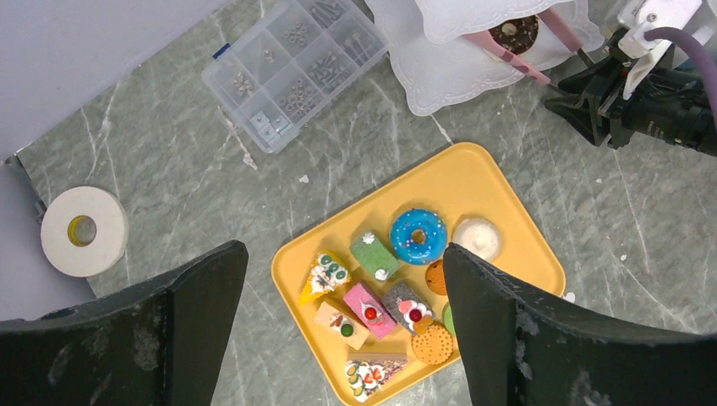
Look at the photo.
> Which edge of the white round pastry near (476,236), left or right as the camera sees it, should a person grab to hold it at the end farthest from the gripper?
Right.
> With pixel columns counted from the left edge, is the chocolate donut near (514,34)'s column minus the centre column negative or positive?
Positive.
